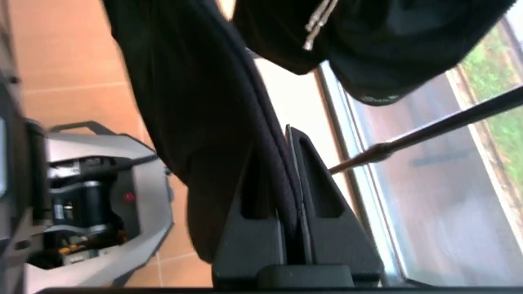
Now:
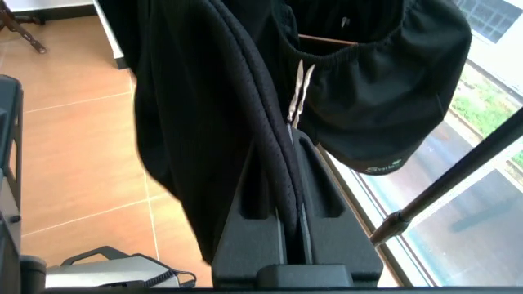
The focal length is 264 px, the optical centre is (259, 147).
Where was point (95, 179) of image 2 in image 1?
[77, 49]
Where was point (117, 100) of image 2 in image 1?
out of view
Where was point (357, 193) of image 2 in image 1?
[341, 116]
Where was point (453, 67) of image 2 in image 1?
[494, 11]
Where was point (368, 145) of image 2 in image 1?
[374, 74]
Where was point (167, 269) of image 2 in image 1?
[153, 153]
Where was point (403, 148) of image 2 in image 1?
[405, 85]
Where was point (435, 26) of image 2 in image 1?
out of view
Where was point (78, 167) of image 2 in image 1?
[57, 32]
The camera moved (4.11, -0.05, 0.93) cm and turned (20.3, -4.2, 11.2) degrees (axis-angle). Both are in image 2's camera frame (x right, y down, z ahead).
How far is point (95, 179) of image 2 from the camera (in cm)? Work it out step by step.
In image 1: (77, 49)
Lens distortion: small
Corrected for the turn = (77, 49) rotated by (-20.3, 4.2, -11.2) degrees = (105, 180)
Parallax in x = 105 - 95 = 10 px
Pixels from centre = 105 - 259 = -154 px
Depth = (focal length * move right - pixels from centre * move ahead) / parallax = (264 * 4.11 - (-154) * 0.93) / 10 = (1085.04 - (-143.22)) / 10 = 1228.26 / 10 = 122.8 cm
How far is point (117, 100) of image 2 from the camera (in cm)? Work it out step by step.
In image 1: out of view, so can't triangulate
Estimated depth ~ 154.2 cm
